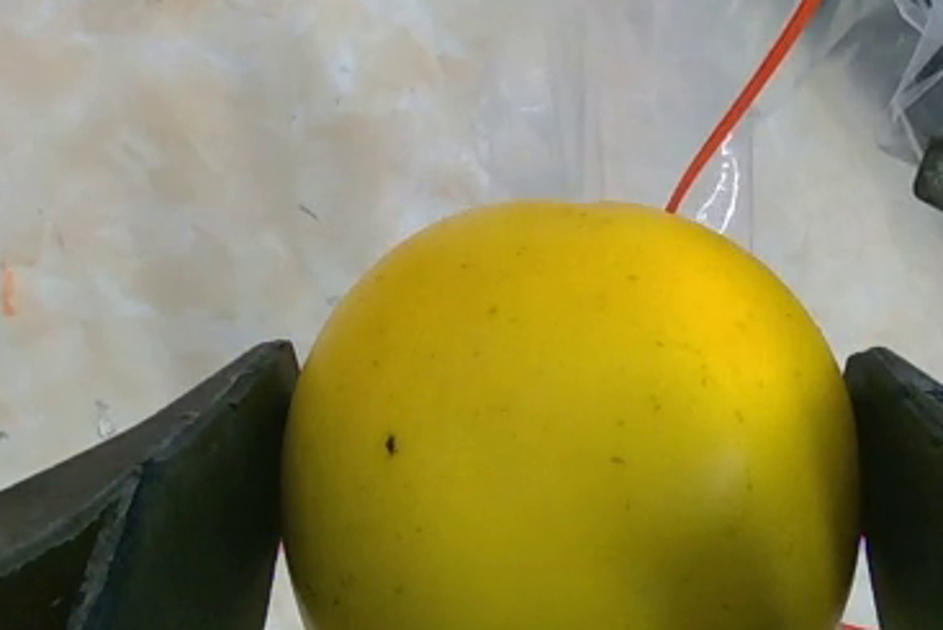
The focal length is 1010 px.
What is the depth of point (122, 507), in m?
0.091
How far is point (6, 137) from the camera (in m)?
0.282
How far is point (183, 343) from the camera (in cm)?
29.5
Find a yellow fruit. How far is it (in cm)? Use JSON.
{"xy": [571, 525], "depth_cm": 10.3}
